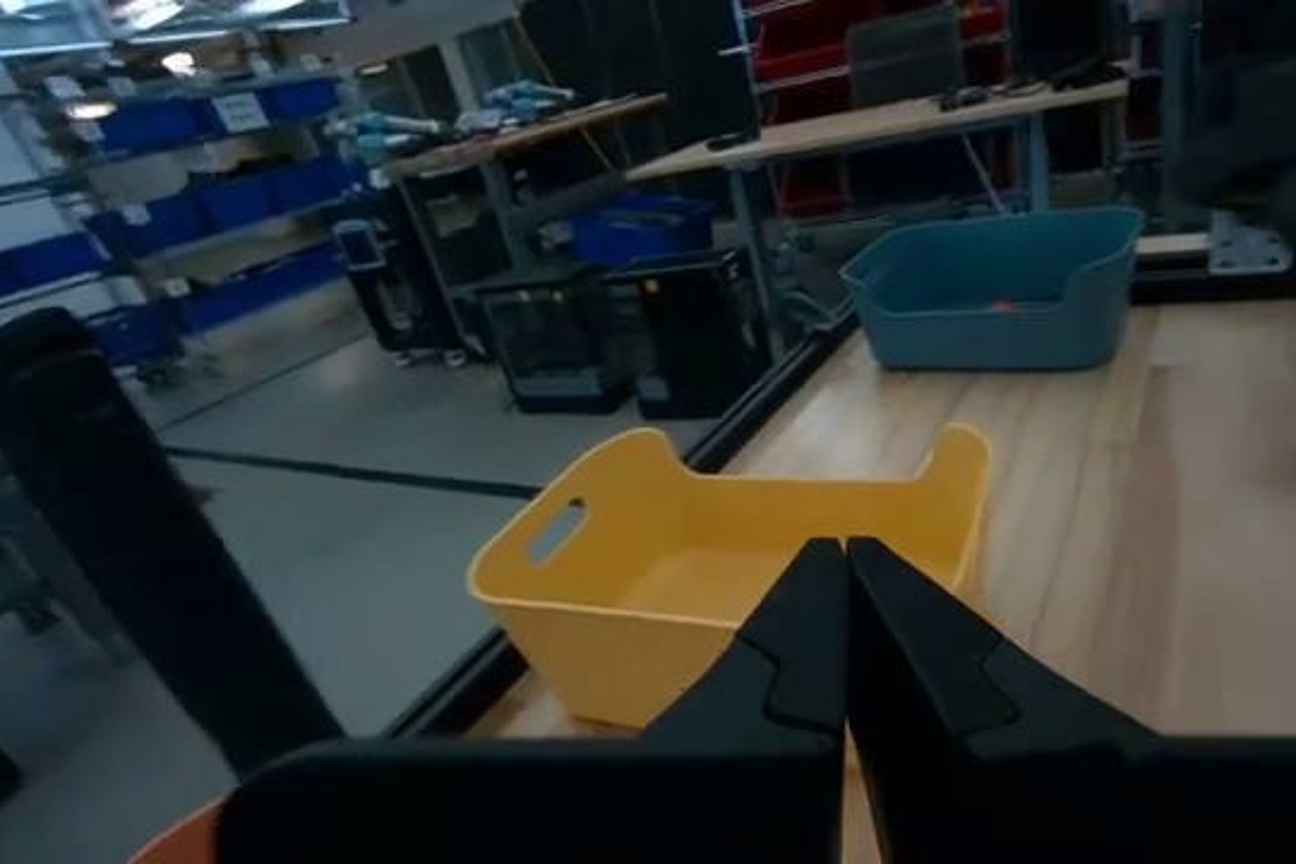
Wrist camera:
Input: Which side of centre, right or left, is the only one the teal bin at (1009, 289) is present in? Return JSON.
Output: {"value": "right"}
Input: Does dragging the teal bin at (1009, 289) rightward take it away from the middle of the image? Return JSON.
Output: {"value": "yes"}
